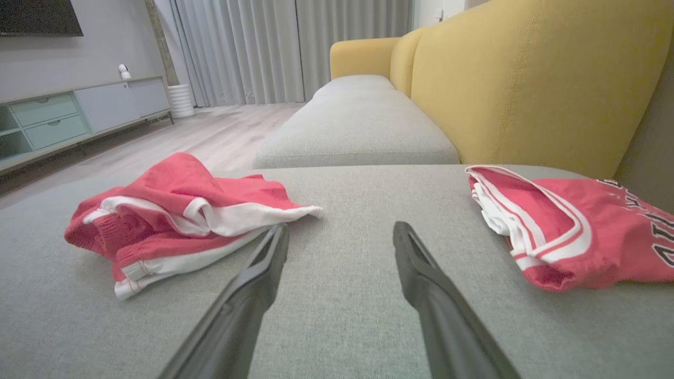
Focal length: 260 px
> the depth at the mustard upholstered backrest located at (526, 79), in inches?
19.2
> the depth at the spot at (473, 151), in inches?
25.1
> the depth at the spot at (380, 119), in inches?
32.0
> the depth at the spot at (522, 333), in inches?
7.1
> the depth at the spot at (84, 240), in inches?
10.1
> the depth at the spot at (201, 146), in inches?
80.6
